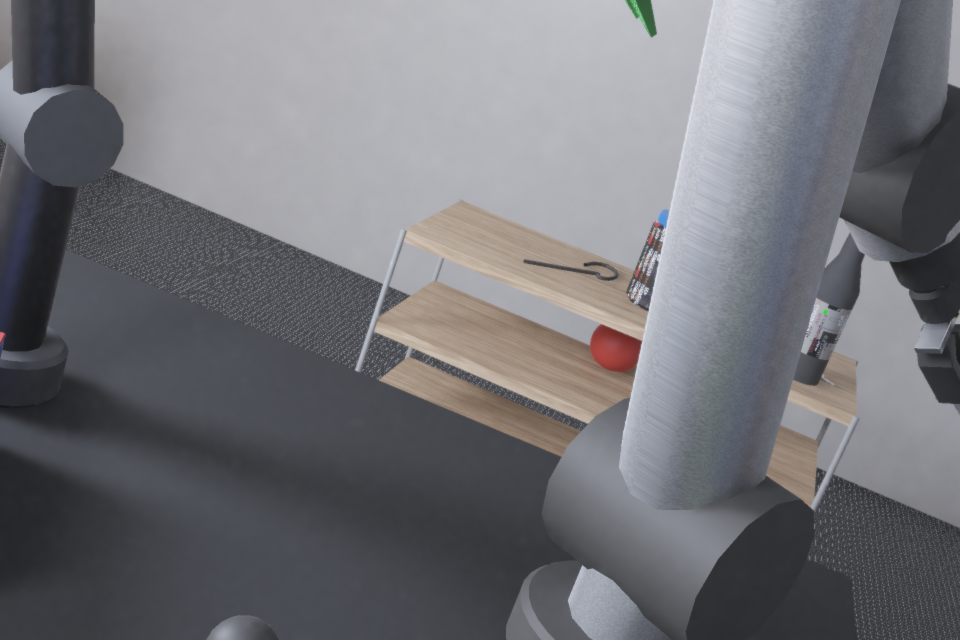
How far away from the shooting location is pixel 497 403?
2063mm

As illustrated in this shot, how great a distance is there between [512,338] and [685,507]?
1.25 m

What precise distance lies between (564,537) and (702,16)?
2.84 meters

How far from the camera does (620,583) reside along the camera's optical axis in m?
0.73

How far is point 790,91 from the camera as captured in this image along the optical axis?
0.57m

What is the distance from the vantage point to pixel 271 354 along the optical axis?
1.06m

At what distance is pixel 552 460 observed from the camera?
3.443 ft

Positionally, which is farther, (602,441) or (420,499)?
(420,499)

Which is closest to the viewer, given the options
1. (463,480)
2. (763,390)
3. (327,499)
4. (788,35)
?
(788,35)

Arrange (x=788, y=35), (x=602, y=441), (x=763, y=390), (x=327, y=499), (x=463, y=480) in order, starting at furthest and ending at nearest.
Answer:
1. (x=463, y=480)
2. (x=327, y=499)
3. (x=602, y=441)
4. (x=763, y=390)
5. (x=788, y=35)

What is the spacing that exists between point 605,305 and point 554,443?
32.1 cm

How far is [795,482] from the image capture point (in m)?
1.77

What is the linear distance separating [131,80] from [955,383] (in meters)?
3.37

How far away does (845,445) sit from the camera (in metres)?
1.67

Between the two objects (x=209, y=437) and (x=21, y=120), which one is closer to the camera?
(x=21, y=120)

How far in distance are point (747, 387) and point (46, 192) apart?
0.45 m

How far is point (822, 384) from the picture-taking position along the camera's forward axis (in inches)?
68.83

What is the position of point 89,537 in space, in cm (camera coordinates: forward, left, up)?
(73.5, 22.6, -12.6)

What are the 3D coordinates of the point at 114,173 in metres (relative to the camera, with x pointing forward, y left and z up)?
(3.943, 1.134, 0.455)

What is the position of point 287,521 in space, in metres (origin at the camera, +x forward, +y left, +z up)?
(0.823, 0.125, -0.131)

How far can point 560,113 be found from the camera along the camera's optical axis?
3548 mm

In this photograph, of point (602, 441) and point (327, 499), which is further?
point (327, 499)

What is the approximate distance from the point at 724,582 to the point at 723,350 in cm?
13.6
